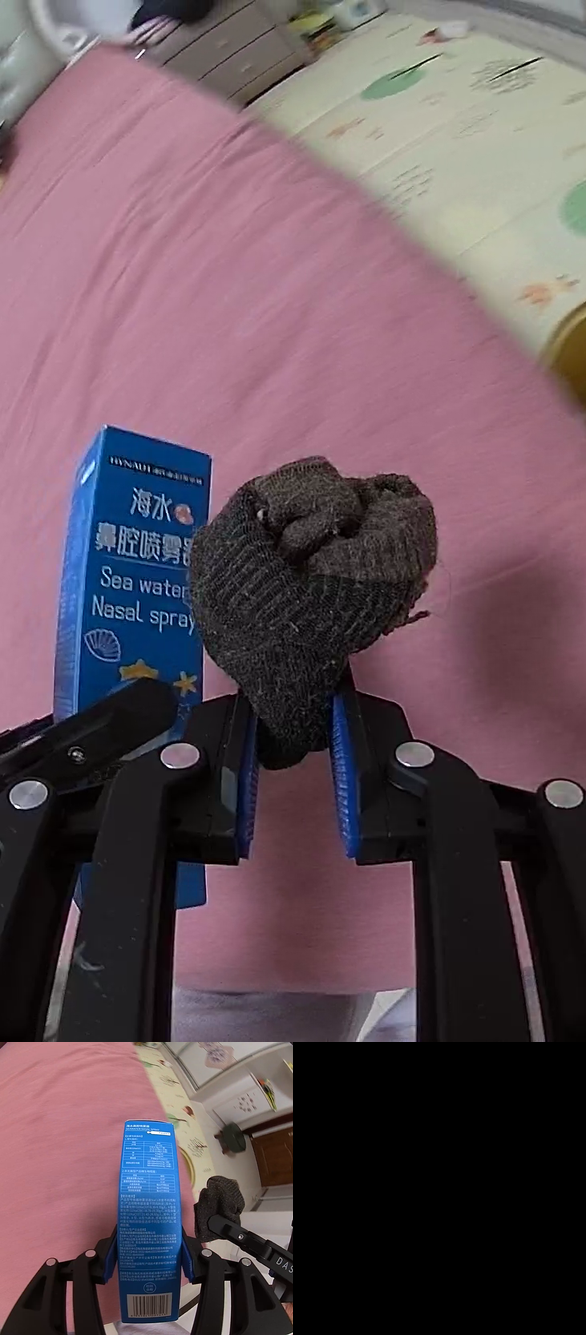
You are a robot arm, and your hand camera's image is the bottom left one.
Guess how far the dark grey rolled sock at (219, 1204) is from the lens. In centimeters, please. 12.2 cm
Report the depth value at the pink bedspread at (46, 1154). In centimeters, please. 18.0 cm
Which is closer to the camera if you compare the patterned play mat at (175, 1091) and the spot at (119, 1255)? The spot at (119, 1255)
